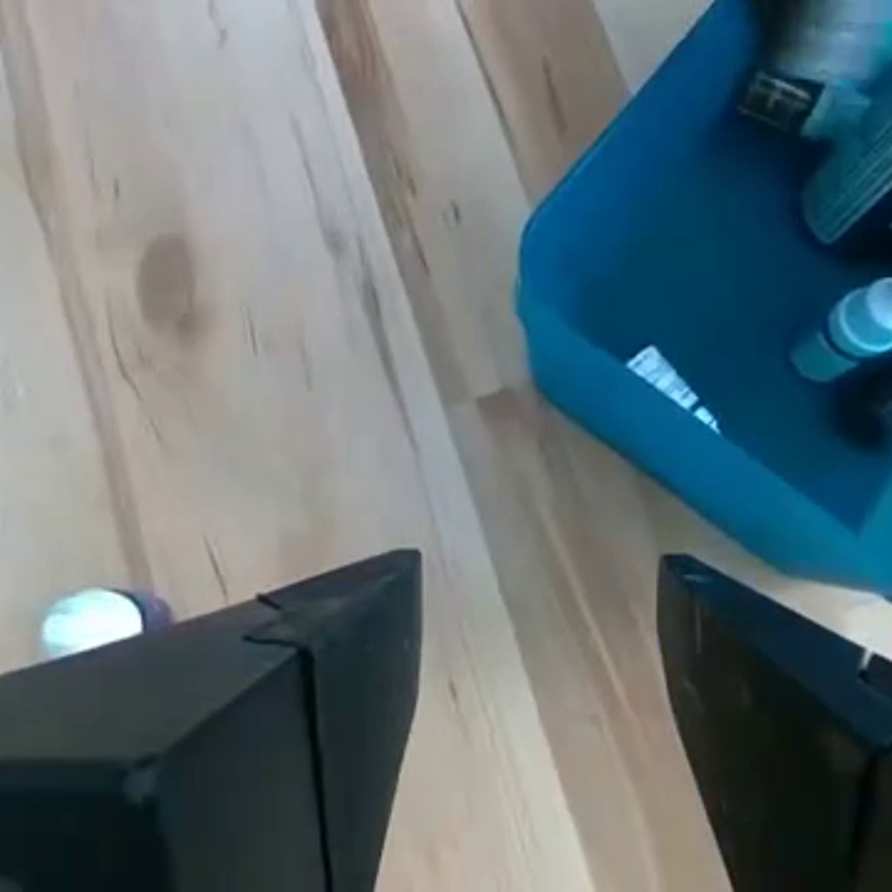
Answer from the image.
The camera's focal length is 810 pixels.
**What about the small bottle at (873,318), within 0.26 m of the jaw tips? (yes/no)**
Yes

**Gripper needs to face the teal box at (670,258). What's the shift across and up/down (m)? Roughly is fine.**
Shift 0.05 m to the right and 0.02 m up.

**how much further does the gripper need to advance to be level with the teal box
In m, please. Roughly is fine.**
0.15 m ahead.

